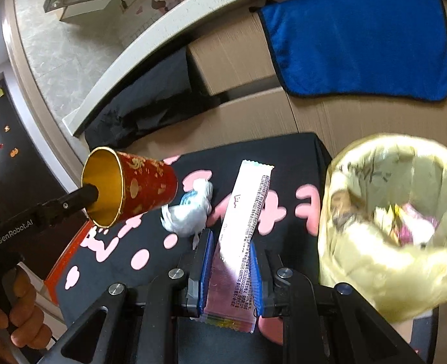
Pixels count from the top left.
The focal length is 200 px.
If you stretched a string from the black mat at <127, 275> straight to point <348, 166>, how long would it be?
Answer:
0.378 m
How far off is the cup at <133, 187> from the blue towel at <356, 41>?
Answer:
0.376 m
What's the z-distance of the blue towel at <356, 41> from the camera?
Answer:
0.209 m
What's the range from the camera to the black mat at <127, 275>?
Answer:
0.286 m
